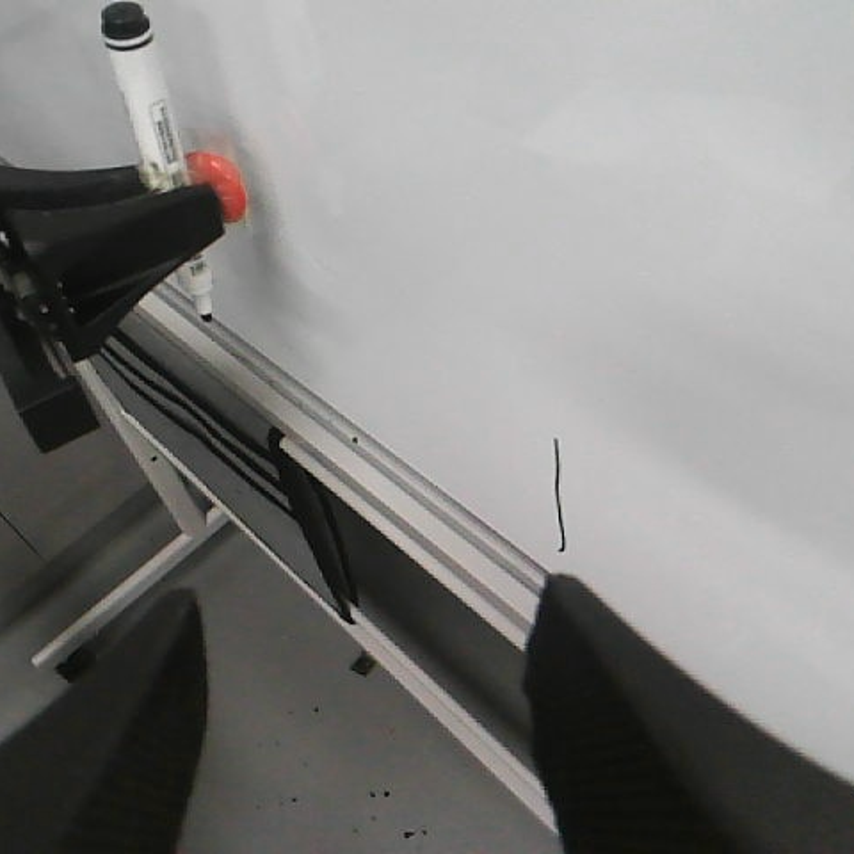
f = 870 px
L/R of the marker at <127, 31> w.r.t. gripper - Left.
Fingers up or down in cam image for the marker at <127, 31> - Up.
end effector to the marker at <127, 31> axial - 18.4 cm.
